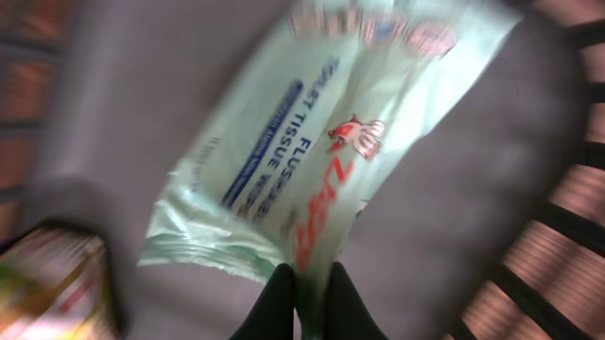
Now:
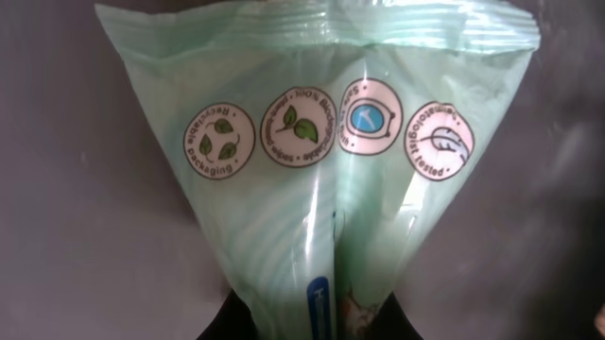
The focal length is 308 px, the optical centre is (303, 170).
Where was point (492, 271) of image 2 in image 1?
[456, 226]
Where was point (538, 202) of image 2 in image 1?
[492, 185]
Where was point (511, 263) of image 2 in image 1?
[469, 223]
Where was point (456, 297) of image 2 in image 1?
[429, 239]
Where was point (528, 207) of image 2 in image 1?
[486, 187]
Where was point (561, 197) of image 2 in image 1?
[506, 185]
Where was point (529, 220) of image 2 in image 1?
[485, 196]
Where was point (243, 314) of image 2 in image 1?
on the gripper
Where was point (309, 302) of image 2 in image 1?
on the gripper
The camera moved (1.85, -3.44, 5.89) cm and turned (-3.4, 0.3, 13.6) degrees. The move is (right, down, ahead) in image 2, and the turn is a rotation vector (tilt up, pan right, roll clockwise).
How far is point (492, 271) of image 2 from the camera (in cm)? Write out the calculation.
Match in image 1: (456, 226)
Lens distortion: small
With the camera's turn undone = (456, 226) rotated by (3.4, -0.3, -13.6) degrees = (460, 170)
Disparity in y = 170 - 271 = -101 px
Pixels from centre = 170 - 170 = 0 px
Depth = (focal length * move down - pixels from centre * move ahead) / disparity = (308 * (-3.44) - 0 * 5.89) / (-101) = (-1059.52 - 0) / (-101) = -1059.52 / (-101) = 10.5 cm
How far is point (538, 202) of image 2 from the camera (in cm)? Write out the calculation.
Match in image 1: (492, 185)
Lens distortion: small
With the camera's turn undone = (492, 185) rotated by (3.4, -0.3, -13.6) degrees = (486, 122)
Disparity in y = 122 - 202 = -80 px
Pixels from centre = 122 - 170 = -48 px
Depth = (focal length * move down - pixels from centre * move ahead) / disparity = (308 * (-3.44) - (-48) * 5.89) / (-80) = (-1059.52 - (-282.72)) / (-80) = -776.8 / (-80) = 9.7 cm
